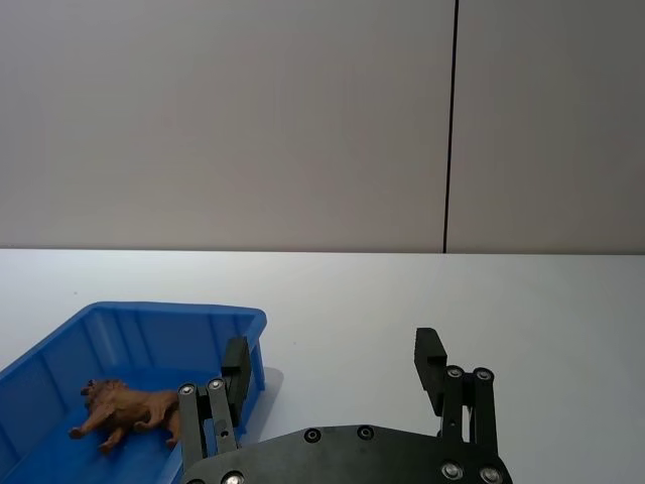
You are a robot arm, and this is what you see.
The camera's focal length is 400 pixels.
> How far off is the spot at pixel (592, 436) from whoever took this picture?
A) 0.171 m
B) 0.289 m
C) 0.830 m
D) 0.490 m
B
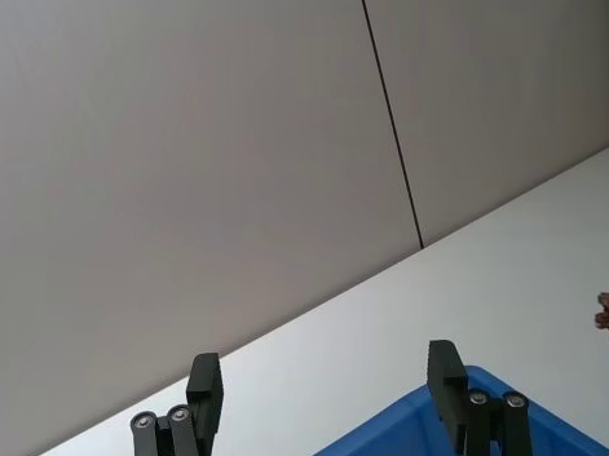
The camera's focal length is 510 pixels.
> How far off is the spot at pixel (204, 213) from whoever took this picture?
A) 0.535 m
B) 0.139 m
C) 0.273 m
A
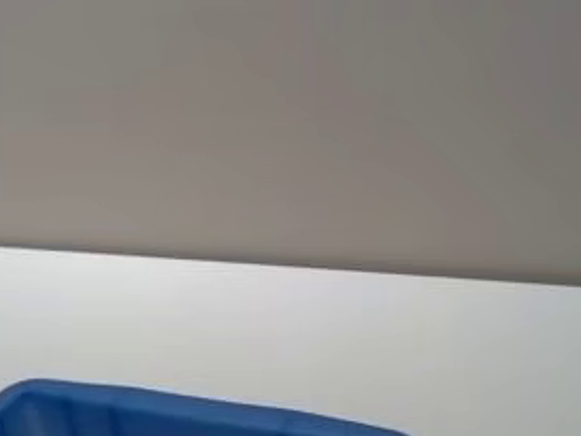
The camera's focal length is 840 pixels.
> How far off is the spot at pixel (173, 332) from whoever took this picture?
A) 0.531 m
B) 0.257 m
A
